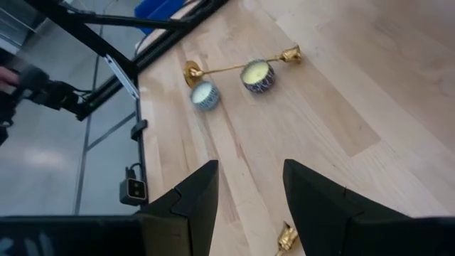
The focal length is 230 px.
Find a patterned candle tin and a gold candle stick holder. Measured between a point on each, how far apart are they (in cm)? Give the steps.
Patterned candle tin: pixel (258, 87), depth ≈ 43.1 cm
Gold candle stick holder: pixel (289, 56), depth ≈ 42.2 cm
Difference in the image plane ≈ 8.0 cm
Depth difference = 43.1 − 42.2 = 0.9 cm
Total distance = √(difference in the image plane² + depth difference²) = √(8.0² + 0.9²) = 8.1 cm
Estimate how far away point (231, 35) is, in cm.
58.1
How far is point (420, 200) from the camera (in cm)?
26.0
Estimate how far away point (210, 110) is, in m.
0.500
